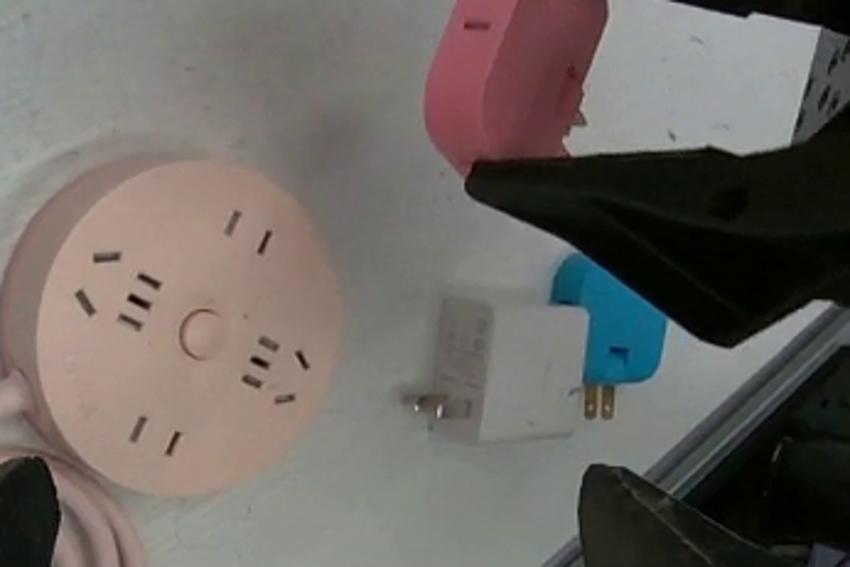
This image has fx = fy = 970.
(1) What is the Euclidean distance from the gripper fingertips to the pink plug? Answer in a sentence.
Solution: Measured from the fingertips, the pink plug is 13.7 centimeters away.
(2) Exercise: find the lateral displacement from the fingertips to the peach adapter near x=173, y=312. Answer in a sentence.
Solution: The side-to-side move that centers the gripper on the peach adapter near x=173, y=312 is 4.6 centimeters left.
(3) Tell me how much farther the gripper must advance to line up with the peach adapter near x=173, y=312. Answer in a sentence.
Solution: Along where the gripper points, the separation between its tips and the peach adapter near x=173, y=312 is 10.8 centimeters.
